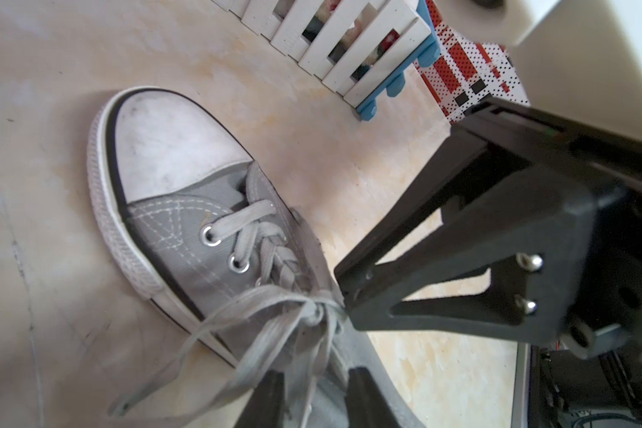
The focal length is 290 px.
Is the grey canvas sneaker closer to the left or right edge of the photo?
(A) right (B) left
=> (B)
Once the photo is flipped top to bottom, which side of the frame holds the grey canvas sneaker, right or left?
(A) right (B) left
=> (B)
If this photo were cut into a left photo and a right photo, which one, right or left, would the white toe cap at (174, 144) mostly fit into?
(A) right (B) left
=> (B)
